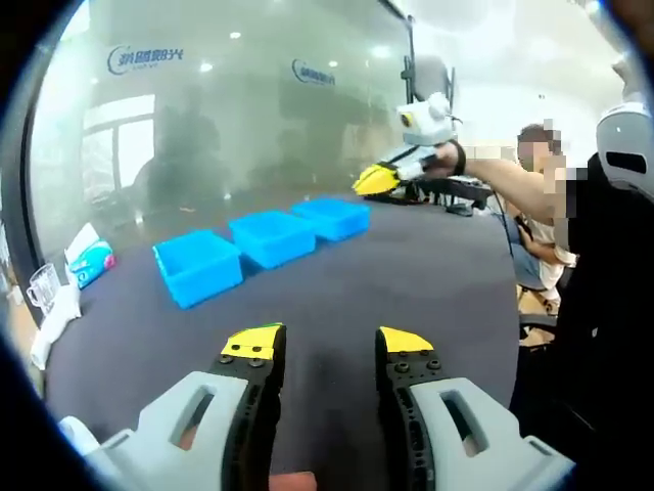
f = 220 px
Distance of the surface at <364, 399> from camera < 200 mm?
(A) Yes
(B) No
(A)
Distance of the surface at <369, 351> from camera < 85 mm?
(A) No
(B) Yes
(A)
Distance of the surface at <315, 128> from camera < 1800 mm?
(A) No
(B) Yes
(B)
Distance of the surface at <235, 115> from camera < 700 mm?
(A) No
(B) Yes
(B)
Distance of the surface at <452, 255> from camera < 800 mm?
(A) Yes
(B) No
(A)
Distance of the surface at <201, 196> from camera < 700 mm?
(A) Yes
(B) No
(A)
